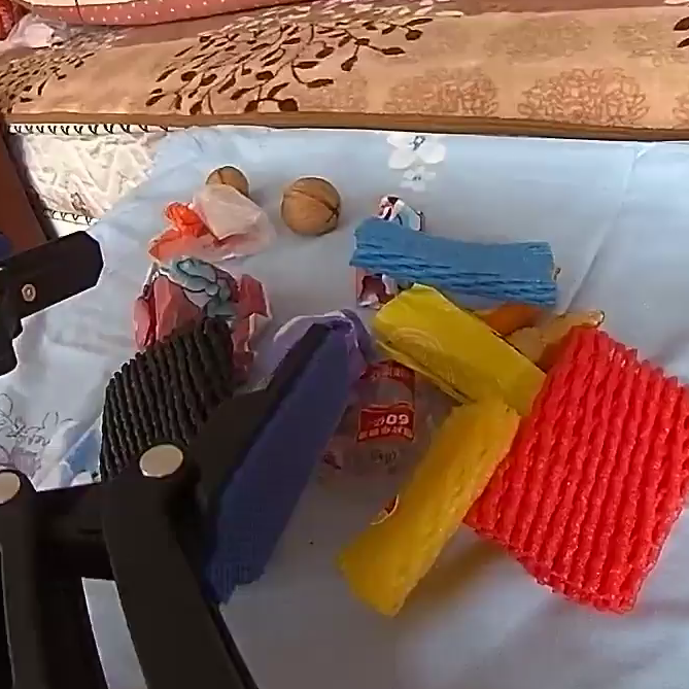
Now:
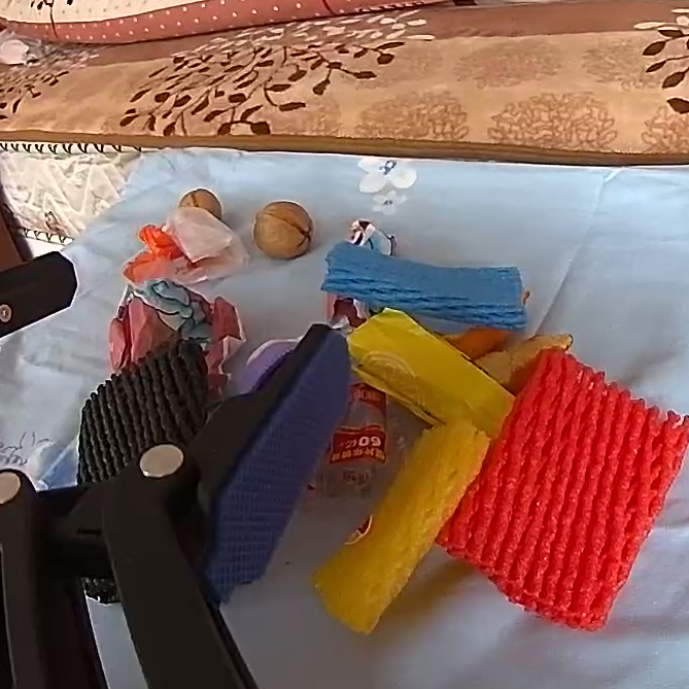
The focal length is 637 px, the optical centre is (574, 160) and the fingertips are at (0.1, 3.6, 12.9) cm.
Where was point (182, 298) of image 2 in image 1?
[209, 275]
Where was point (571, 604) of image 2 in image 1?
[599, 586]
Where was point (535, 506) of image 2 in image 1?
[565, 485]
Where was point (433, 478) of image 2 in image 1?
[462, 457]
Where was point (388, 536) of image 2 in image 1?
[415, 516]
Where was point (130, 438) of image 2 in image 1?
[153, 416]
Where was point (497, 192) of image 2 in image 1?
[528, 167]
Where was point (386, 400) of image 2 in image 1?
[415, 377]
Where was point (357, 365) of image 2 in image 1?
[385, 341]
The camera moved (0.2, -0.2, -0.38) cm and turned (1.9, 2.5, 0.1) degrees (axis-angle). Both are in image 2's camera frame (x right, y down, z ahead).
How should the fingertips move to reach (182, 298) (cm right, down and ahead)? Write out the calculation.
Same point in image 1: (209, 275)
Lens distortion: too large to triangulate
Estimated depth ≈ 27.0 cm
Right of the camera ≈ -19.6 cm
Down from the camera ≈ 6.9 cm
From the fingertips = (right, down, depth) - fingertips = (-19.6, 6.9, 27.0) - (0.1, 3.6, 12.9) = (-19.7, 3.3, 14.1) cm
Between the fingers? no
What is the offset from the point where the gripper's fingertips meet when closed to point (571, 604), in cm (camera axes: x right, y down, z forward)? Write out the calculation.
Same point in image 1: (599, 586)
Lens distortion: too large to triangulate
Estimated depth ≈ 15.6 cm
Right of the camera ≈ -0.1 cm
Down from the camera ≈ 13.2 cm
From the fingertips = (right, down, depth) - fingertips = (-0.1, 13.2, 15.6) - (0.1, 3.6, 12.9) = (-0.2, 9.6, 2.7) cm
Between the fingers? no
